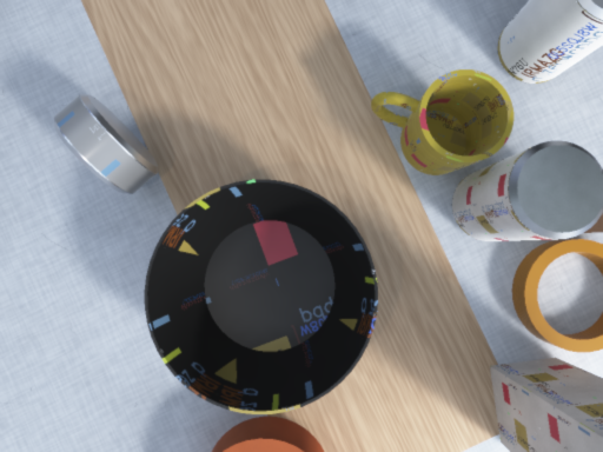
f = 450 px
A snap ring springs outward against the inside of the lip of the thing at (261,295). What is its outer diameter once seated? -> 0.165 m
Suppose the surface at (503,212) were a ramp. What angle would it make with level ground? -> 90 degrees
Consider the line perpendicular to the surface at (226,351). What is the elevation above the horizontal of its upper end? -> 24 degrees
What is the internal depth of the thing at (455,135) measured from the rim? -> 0.078 m
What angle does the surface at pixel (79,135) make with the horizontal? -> 1 degree
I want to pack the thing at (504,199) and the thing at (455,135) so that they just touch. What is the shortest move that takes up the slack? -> 0.008 m
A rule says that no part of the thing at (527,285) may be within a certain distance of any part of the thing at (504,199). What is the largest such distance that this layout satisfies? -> 0.025 m
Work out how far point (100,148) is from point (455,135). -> 0.305 m
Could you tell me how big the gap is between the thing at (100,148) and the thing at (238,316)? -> 0.055 m
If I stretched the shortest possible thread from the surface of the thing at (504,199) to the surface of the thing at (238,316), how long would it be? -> 0.095 m
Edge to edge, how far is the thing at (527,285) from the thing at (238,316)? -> 0.144 m
